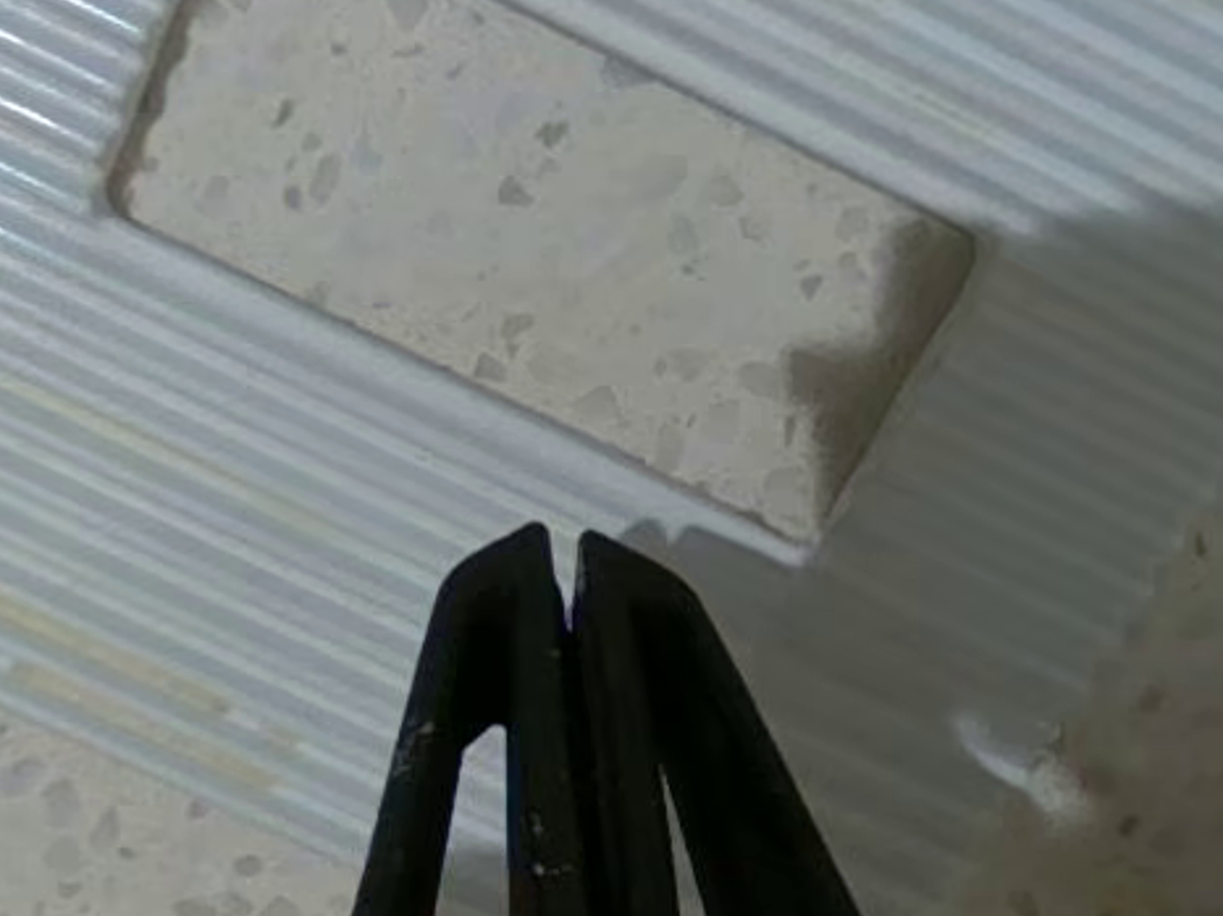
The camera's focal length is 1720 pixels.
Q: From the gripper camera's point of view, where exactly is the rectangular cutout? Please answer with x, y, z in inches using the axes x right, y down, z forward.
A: (0.1, -1.7, 5.8)
